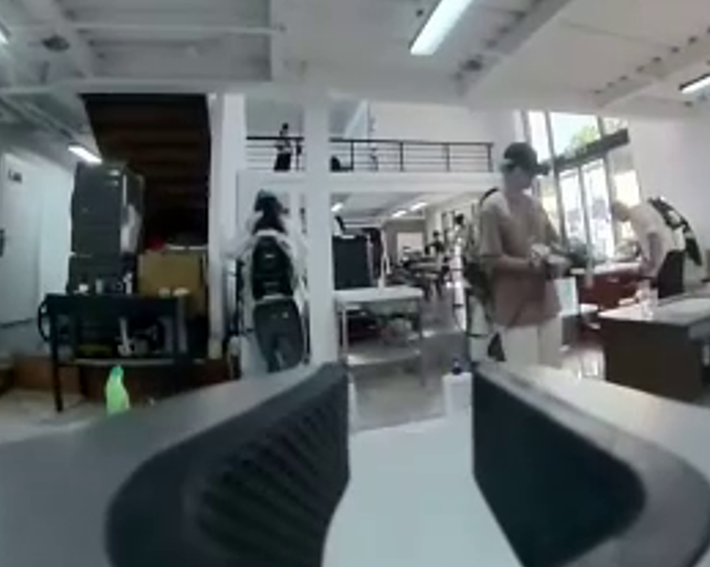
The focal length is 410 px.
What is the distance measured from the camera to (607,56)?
3.109 m

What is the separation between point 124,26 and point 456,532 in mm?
3302

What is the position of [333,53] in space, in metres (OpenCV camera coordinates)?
(-0.236, -1.953, 3.184)

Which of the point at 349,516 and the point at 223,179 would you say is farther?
the point at 223,179

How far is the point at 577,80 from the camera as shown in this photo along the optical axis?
370.5cm

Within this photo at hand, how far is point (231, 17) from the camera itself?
257.3cm

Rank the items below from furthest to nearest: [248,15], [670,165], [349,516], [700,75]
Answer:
[670,165], [700,75], [248,15], [349,516]

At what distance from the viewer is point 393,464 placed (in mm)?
1118

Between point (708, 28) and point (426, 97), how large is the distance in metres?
2.861

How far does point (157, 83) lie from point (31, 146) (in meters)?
2.458

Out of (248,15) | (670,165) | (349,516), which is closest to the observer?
(349,516)

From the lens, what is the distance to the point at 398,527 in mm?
870

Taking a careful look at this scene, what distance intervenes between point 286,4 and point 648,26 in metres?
3.036

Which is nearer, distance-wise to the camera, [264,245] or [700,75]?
[264,245]

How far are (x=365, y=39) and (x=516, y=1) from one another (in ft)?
4.137

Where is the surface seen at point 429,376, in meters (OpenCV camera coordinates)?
(0.627, 0.826, 3.650)

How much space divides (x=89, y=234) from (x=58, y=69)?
1.482 meters

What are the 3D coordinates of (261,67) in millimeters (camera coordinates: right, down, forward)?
(-890, -1885, 3339)

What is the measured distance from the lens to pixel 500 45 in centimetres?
288.4

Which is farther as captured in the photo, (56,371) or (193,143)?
(193,143)

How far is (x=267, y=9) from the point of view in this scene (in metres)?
2.503

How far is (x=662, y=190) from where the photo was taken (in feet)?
15.772

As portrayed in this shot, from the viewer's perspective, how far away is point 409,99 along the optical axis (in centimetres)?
377.5
